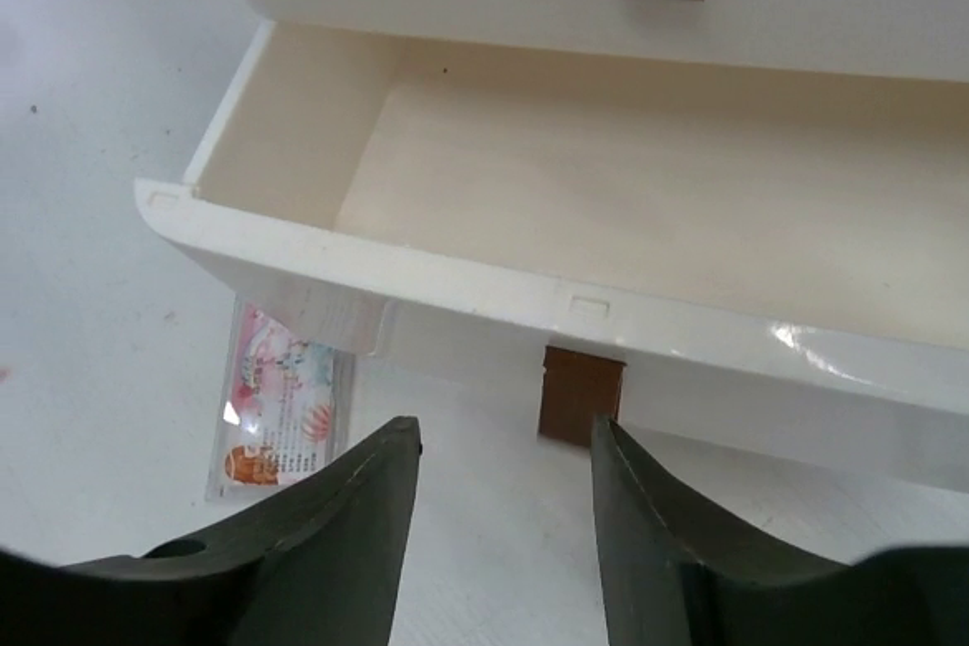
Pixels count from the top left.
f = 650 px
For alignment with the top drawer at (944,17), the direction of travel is right.
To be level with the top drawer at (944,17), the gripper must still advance 5.9 centimetres.
